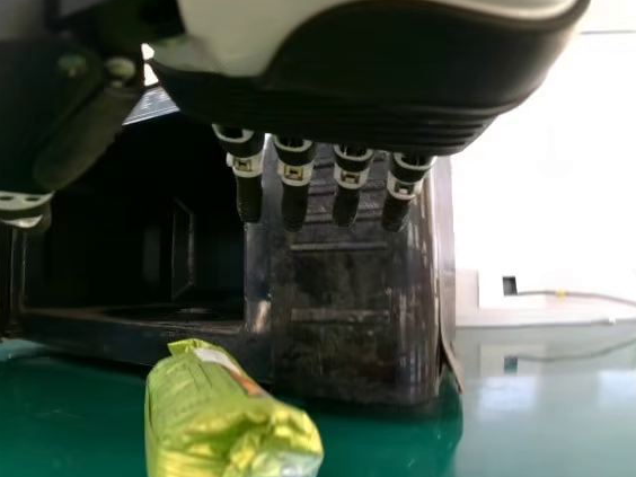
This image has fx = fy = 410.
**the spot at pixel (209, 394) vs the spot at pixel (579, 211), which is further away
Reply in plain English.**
Checking the spot at pixel (209, 394) against the spot at pixel (579, 211), the farther from the camera turns out to be the spot at pixel (579, 211).

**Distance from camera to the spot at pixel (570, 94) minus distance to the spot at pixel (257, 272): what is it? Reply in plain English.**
The distance from the camera to the spot at pixel (570, 94) minus the distance to the spot at pixel (257, 272) comes out to 15.3 inches.

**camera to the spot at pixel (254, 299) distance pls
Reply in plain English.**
The spot at pixel (254, 299) is at a depth of 10.8 inches.

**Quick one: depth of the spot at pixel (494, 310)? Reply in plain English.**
From where the picture was taken, the spot at pixel (494, 310) is about 26.3 inches away.

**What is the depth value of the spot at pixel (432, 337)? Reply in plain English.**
The distance from the camera to the spot at pixel (432, 337) is 9.0 inches.

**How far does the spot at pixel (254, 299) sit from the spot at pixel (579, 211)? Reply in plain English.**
Measured in 3D, the distance from the spot at pixel (579, 211) to the spot at pixel (254, 299) is 24.7 inches.

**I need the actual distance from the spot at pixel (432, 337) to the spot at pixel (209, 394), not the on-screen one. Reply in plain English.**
The distance of the spot at pixel (432, 337) from the spot at pixel (209, 394) is about 5.9 inches.

